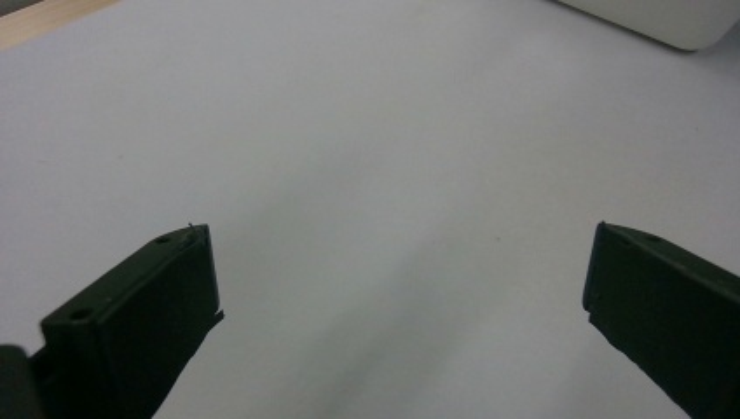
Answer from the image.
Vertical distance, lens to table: 6.9 inches
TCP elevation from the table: 2.9 inches
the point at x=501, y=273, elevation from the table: 0.0 inches
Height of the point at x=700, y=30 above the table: 1.0 inches
